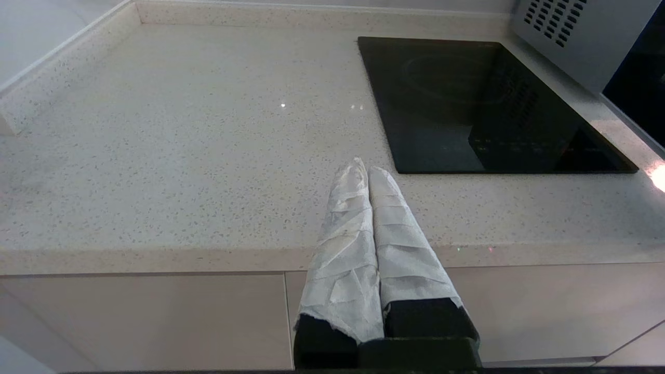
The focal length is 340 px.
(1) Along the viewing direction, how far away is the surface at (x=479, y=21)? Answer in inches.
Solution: ~29.1in
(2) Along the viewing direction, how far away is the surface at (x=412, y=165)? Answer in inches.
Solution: ~15.5in
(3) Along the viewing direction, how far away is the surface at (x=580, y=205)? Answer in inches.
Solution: ~14.5in
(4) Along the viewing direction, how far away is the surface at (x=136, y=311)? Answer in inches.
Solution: ~13.4in
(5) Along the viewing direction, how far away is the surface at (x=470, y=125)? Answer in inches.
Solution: ~18.4in
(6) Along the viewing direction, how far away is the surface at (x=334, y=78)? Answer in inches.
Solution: ~21.8in
